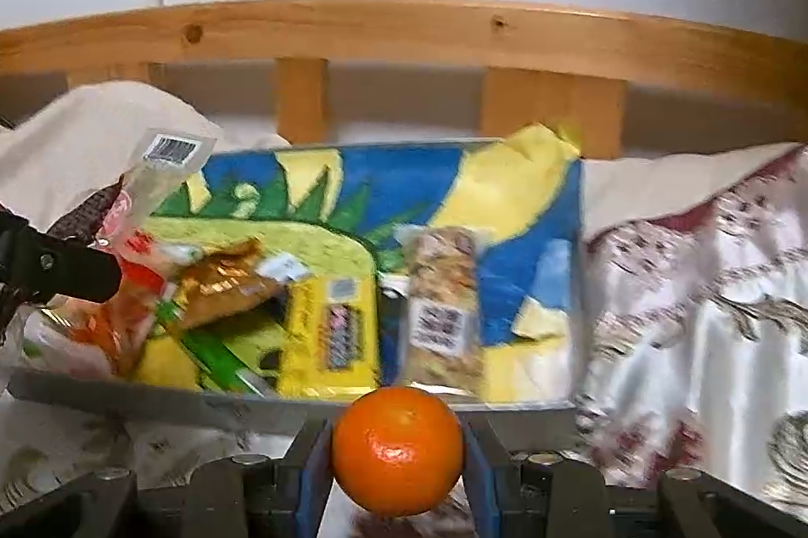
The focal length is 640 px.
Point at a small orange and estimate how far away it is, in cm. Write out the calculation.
Location: (397, 440)
Edges: (397, 386), (397, 515)
Size in pixels = 515 - 386 = 129 px
Real size: about 2.8 cm
Depth = focal length * real size / size in pixels = 640 * 2.8 / 129 = 13.9 cm
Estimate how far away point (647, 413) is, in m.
0.261
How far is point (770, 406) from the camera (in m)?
0.237
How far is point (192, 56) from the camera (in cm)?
55.3
